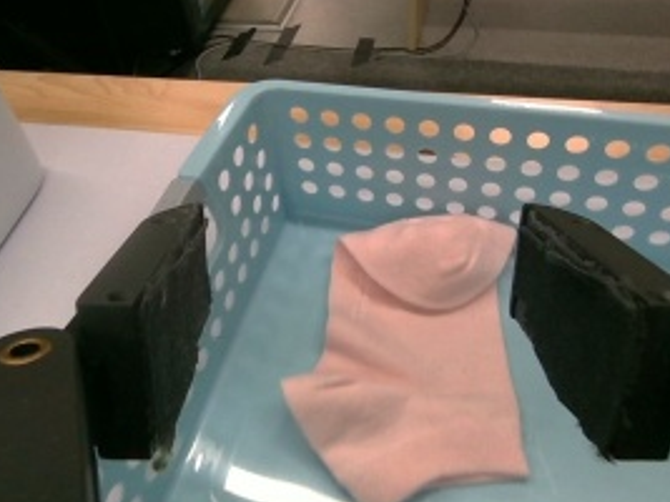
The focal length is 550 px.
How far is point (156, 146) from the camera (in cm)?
36.0
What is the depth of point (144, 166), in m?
0.35
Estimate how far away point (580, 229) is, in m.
0.09
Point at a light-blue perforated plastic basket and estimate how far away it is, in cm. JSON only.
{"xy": [319, 161], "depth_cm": 27.2}
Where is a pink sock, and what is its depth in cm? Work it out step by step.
Pixel: (402, 405)
Edge pixels: (313, 370), (506, 359)
Size in pixels = √((506 − 313)² + (370 − 359)²) = 193 px
Physical size ≈ 8.2 cm
Distance from the camera = focal length × physical size ÷ size in pixels = 550 × 8.2 ÷ 193 = 23.4 cm
